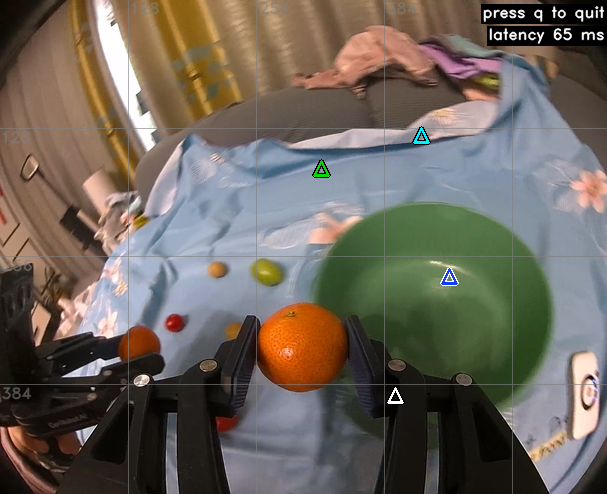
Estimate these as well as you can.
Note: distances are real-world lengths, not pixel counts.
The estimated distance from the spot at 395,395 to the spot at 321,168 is 508 mm.
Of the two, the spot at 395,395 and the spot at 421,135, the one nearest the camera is the spot at 395,395.
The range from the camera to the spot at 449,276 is 218 mm.
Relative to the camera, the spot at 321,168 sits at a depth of 504 mm.
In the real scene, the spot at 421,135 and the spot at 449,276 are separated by 363 mm, point to point.
